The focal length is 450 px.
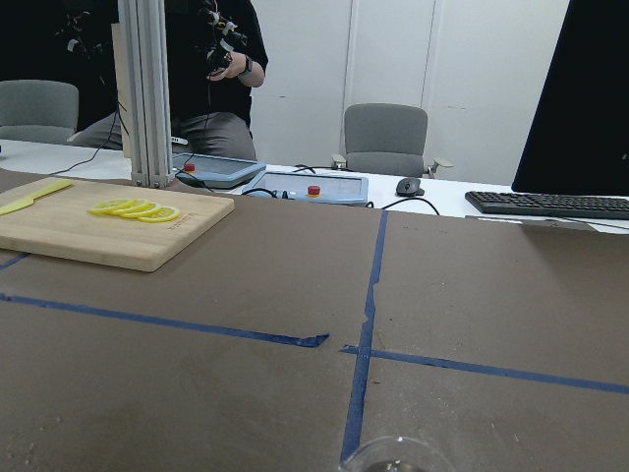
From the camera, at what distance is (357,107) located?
2.33 metres

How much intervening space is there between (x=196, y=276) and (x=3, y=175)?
56.2 cm

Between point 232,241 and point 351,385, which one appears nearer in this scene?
point 351,385

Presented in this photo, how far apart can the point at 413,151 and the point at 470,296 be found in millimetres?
2005

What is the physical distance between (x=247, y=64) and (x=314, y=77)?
0.93 metres

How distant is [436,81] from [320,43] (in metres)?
0.66

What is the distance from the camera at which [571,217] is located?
1.10 meters

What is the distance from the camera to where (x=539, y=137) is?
72.4 centimetres

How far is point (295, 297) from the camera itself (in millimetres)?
464

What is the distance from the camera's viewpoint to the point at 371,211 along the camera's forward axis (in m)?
0.74

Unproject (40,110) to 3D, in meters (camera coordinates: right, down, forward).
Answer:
(-1.543, -0.695, 2.543)

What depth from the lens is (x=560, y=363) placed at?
0.38 meters

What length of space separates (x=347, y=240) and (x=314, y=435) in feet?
1.14

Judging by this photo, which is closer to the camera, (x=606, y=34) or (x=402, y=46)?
(x=606, y=34)

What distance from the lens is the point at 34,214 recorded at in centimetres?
59.2

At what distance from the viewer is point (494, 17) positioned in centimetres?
228.9

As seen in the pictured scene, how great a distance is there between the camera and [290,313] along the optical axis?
43.5 cm

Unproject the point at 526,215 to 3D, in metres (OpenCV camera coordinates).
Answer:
(0.511, -0.045, 1.102)

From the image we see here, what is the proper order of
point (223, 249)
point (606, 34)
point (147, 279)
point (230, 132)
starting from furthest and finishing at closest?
point (230, 132) → point (606, 34) → point (223, 249) → point (147, 279)

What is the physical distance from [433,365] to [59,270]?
396 millimetres

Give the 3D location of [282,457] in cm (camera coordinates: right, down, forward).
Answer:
(-2.0, 13.6, 27.8)

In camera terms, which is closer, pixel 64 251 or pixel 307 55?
pixel 64 251

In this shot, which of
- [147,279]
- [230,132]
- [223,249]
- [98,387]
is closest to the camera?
[98,387]
